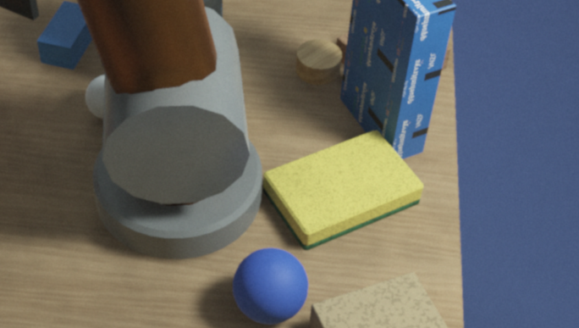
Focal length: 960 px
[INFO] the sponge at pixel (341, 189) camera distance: 792 mm
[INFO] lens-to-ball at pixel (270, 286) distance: 691 mm
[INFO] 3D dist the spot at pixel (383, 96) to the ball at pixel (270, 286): 212 mm
